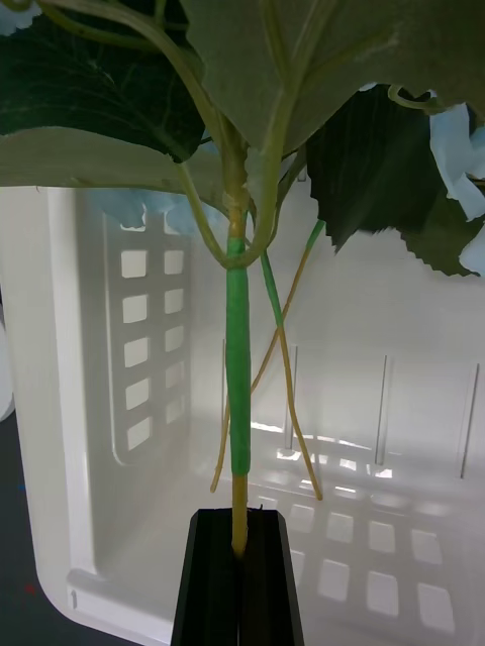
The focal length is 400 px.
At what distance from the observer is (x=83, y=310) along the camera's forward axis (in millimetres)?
187

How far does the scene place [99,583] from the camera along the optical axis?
0.21 metres

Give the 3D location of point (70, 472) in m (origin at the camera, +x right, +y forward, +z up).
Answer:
(-0.088, 0.203, -0.077)

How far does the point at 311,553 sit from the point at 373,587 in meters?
0.04

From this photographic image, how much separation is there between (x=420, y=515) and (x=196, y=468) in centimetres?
15.4

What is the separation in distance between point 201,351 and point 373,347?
11.5 cm

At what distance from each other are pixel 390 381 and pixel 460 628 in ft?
0.41

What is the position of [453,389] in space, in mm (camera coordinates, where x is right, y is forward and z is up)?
(127, 234, -39)

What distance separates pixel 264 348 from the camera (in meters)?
0.27

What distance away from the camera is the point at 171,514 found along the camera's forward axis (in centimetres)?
25.6

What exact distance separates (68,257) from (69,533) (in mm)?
147

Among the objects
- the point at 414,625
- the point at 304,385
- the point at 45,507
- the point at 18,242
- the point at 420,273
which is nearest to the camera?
the point at 414,625

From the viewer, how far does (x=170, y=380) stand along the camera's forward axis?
0.858ft

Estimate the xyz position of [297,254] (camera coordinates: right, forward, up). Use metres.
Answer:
(0.036, 0.251, 0.043)

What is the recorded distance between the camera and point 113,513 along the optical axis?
0.720ft

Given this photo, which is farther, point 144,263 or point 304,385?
point 304,385

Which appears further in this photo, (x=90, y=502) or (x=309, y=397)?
(x=309, y=397)

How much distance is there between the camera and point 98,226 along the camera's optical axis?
19.1 centimetres

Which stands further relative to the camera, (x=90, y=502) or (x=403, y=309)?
(x=403, y=309)

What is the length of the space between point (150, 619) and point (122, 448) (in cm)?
8.4

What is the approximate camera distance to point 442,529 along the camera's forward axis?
24.2 centimetres

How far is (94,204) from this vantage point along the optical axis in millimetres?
187

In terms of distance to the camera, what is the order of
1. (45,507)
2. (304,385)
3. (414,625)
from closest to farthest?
(414,625), (304,385), (45,507)
